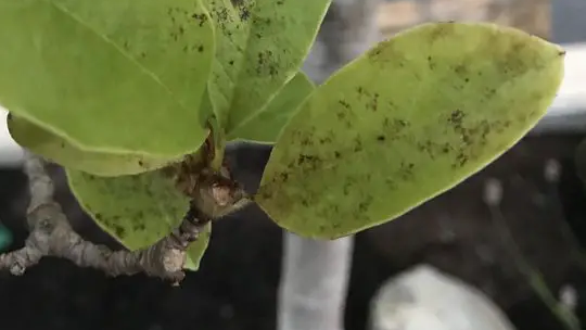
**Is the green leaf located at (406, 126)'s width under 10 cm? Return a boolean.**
True

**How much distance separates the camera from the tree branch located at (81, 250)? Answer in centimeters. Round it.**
37 cm

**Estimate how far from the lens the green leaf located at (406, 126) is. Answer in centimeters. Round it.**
32 cm

